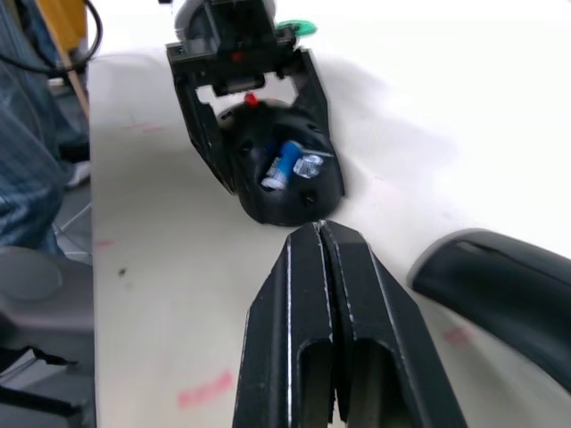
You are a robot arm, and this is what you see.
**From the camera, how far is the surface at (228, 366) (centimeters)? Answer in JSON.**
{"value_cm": 13.1}

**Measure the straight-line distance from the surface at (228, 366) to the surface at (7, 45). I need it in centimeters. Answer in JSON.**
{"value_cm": 96.3}

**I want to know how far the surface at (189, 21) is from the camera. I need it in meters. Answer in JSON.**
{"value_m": 0.214}

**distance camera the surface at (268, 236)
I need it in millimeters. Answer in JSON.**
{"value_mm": 179}

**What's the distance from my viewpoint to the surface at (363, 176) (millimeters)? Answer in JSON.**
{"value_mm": 201}

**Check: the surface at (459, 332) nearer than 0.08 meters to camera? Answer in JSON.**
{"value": false}

